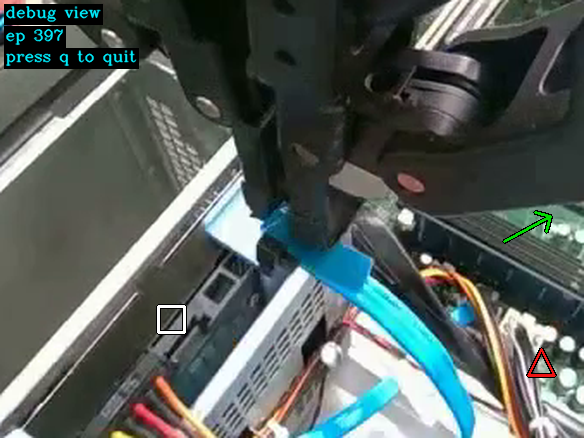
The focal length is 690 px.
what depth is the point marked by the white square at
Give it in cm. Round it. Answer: 19
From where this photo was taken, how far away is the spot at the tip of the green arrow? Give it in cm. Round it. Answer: 34
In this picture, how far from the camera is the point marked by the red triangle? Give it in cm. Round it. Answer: 30
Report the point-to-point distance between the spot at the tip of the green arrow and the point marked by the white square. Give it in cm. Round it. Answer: 22
